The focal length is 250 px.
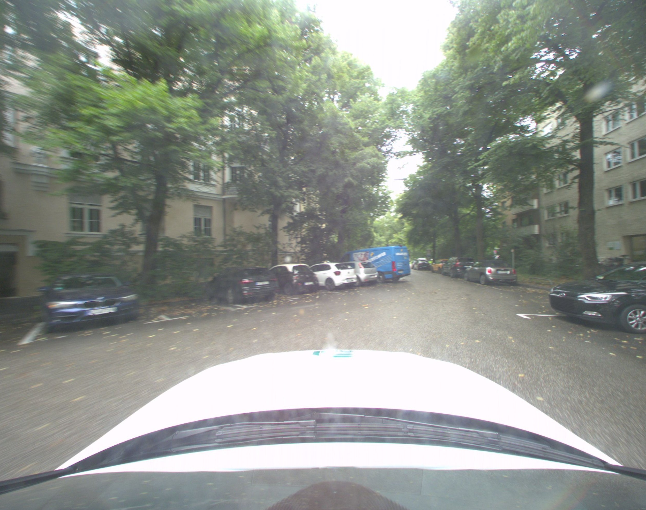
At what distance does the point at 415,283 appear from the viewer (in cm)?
1520

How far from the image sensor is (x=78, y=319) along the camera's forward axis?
6085mm

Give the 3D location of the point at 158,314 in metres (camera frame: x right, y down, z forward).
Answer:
(-5.18, 1.86, 8.07)

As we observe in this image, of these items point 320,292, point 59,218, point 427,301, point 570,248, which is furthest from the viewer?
point 570,248

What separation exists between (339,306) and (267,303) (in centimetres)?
292

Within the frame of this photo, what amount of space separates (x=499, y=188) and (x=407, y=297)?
33.1 ft

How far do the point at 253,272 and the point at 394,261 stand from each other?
8.91 metres

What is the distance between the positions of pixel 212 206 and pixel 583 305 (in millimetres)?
20147

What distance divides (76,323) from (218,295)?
4964 millimetres

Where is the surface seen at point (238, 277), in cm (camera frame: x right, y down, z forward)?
(-322, 83, 961)

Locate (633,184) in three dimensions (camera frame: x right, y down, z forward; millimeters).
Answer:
(21869, -4904, 17053)

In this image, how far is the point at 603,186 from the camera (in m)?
19.1

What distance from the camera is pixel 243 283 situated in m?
9.30

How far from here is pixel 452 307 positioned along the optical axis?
7.60m

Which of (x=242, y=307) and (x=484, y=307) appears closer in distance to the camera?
(x=484, y=307)

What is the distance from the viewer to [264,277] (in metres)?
9.69

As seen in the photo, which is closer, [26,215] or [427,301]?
[427,301]

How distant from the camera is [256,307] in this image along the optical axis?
8480mm

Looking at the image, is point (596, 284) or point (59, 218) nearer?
point (596, 284)

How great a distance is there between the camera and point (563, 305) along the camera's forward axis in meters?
5.76

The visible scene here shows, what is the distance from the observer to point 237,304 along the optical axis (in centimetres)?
938

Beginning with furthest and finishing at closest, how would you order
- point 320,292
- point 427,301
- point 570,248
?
1. point 570,248
2. point 320,292
3. point 427,301

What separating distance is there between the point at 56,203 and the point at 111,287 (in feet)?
36.9
